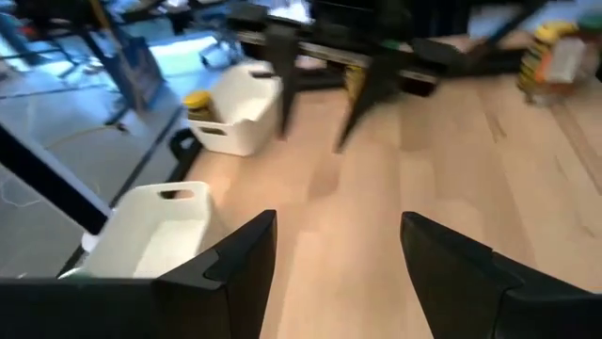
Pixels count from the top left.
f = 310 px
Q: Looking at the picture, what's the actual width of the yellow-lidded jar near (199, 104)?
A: roughly 1.7in
